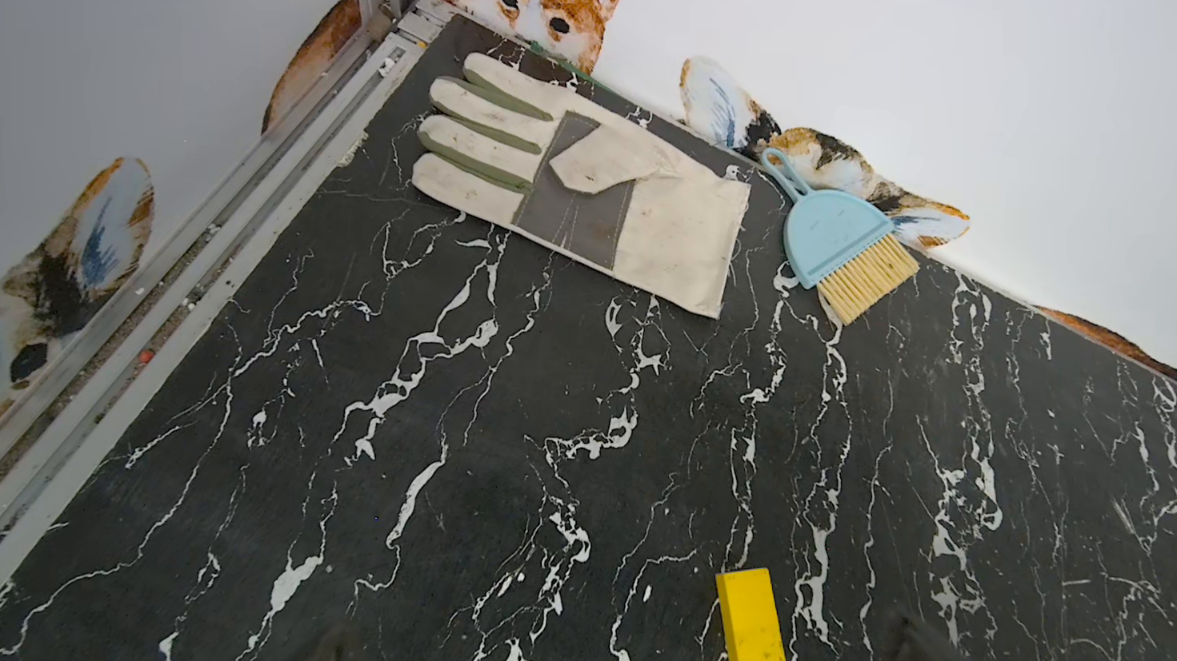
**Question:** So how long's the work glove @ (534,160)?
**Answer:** 24.3 cm

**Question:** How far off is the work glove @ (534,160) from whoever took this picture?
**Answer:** 40.6 cm

